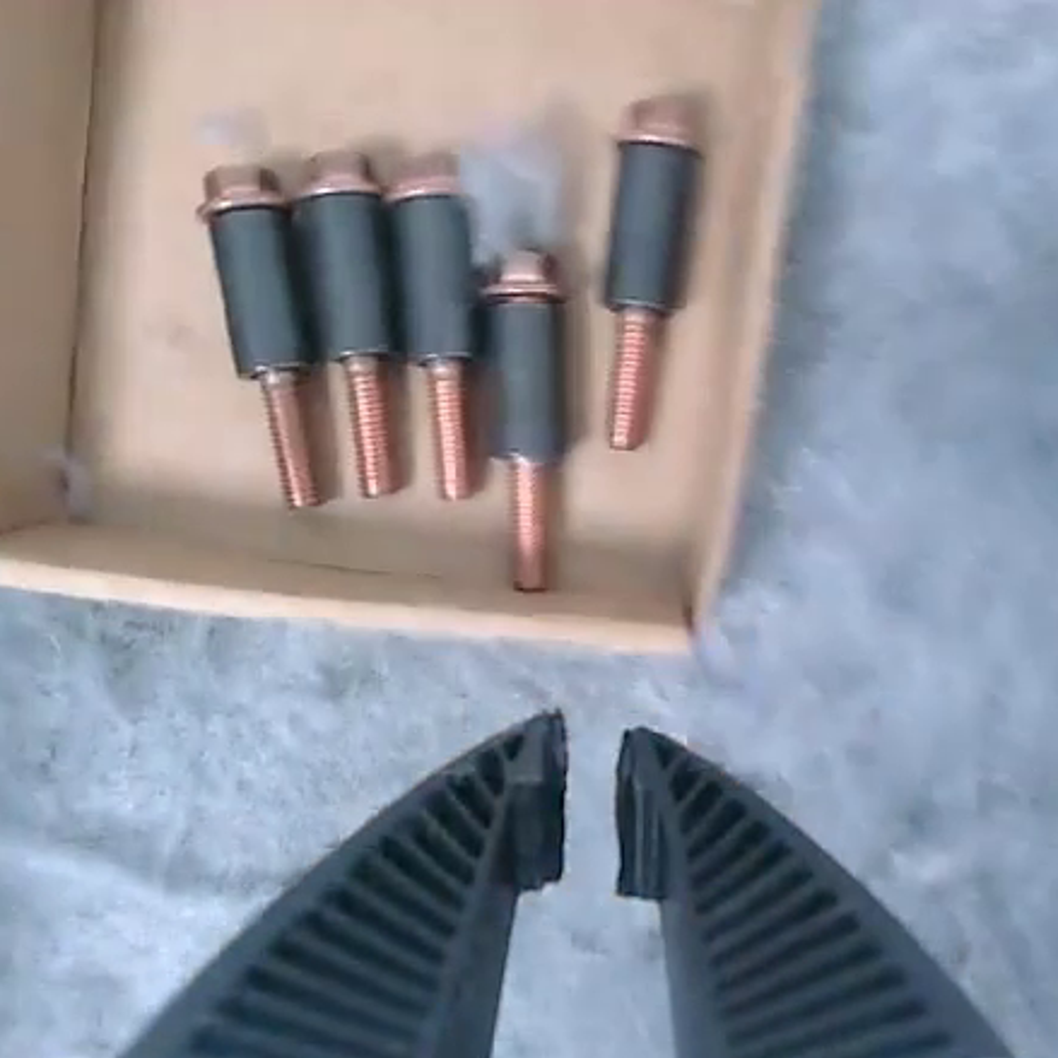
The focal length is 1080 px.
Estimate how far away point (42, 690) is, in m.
0.26
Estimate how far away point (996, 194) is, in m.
0.26
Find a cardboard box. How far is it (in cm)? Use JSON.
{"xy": [109, 468], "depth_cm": 26.0}
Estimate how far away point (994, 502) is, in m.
0.27
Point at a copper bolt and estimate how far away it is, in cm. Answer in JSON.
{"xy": [280, 384], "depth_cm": 25.5}
